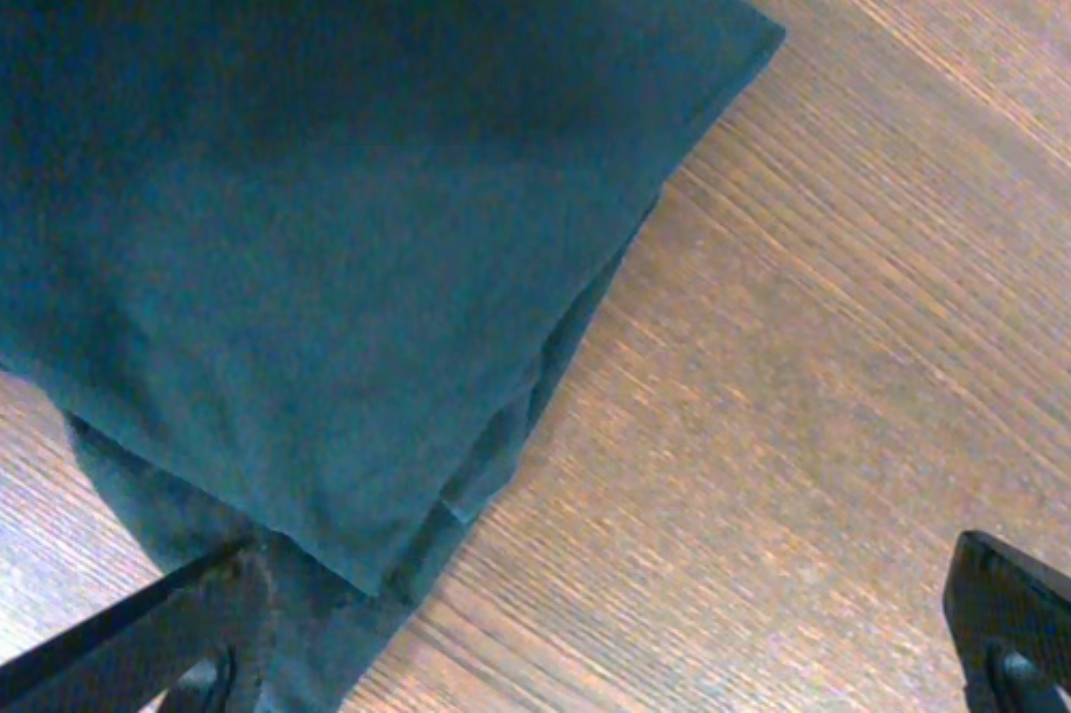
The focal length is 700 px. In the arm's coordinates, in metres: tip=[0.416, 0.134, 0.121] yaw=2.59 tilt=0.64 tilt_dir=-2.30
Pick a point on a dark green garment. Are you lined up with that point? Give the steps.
Dark green garment: pixel (292, 220)
Spot straight below the gripper: (556, 500)
Error right in the image ≈ -0.083 m
Error up in the image ≈ 0.084 m
Image right, in the arm's axes = (cos(yaw), sin(yaw)) = (cos(2.59), sin(2.59)) = (-0.852, 0.524)
Image up, in the arm's axes = (-sin(yaw), cos(yaw)) = (-0.524, -0.852)
Move = error right × image right + error up × image up = -0.083 × (-0.852, 0.524) + 0.084 × (-0.524, -0.852) = (0.027, -0.115) m
Goal = tip + move = (0.416, 0.134) + (0.027, -0.115) = (0.443, 0.019) m
Distance to move = √(0.027² + (-0.115)²) = 0.118 m
Lined up (within 0.02 m)? 0.118 ≥ 0.02, so no
